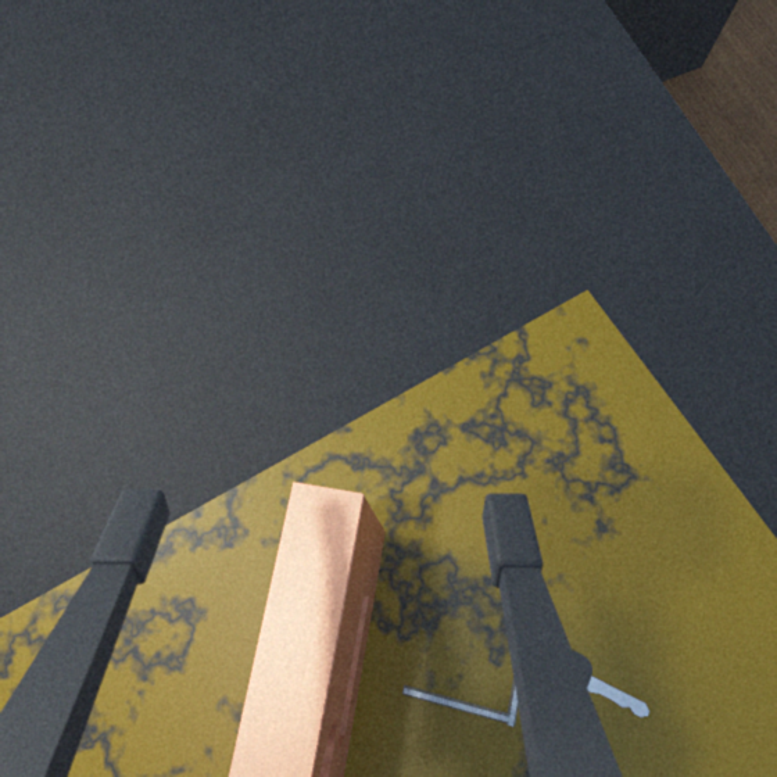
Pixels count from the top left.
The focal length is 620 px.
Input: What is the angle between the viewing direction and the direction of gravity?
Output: 18°
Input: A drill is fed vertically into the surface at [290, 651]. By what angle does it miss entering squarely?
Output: 0°
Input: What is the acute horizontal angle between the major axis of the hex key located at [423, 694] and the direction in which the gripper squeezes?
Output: 13°
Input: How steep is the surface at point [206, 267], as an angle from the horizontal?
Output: 0°
